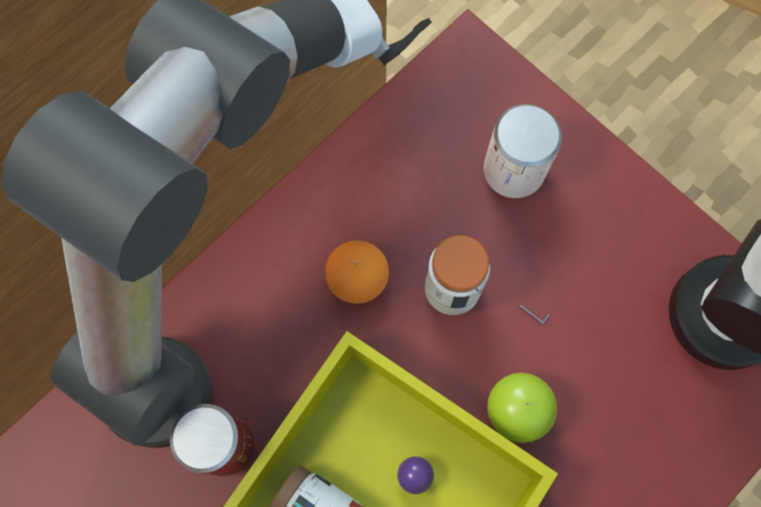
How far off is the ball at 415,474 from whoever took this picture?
0.92 meters
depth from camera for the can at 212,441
0.85 meters
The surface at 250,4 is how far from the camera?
1.03 meters
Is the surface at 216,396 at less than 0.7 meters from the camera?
Nope
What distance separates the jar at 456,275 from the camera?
0.90 meters
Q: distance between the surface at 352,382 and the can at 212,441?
0.19 meters
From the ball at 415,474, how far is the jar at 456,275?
0.21 meters
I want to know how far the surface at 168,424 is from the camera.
0.94 meters
